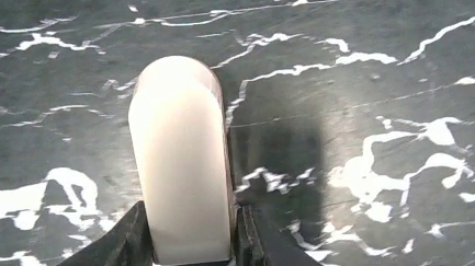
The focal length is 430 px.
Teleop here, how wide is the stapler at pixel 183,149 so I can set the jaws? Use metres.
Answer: 0.023 metres.
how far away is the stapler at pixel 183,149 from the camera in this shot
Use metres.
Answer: 0.107 metres.
